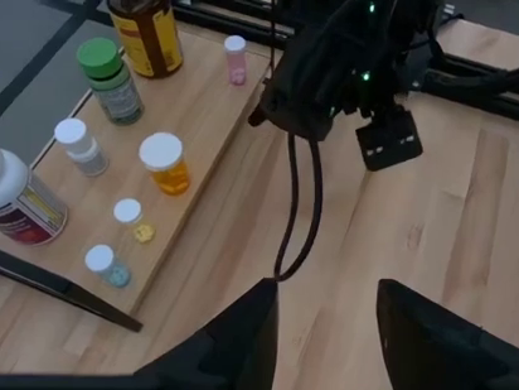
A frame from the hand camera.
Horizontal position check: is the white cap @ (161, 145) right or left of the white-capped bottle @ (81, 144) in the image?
right
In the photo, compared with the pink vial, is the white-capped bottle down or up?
down
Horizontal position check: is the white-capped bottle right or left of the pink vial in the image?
left
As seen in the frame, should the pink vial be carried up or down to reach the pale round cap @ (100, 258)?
down
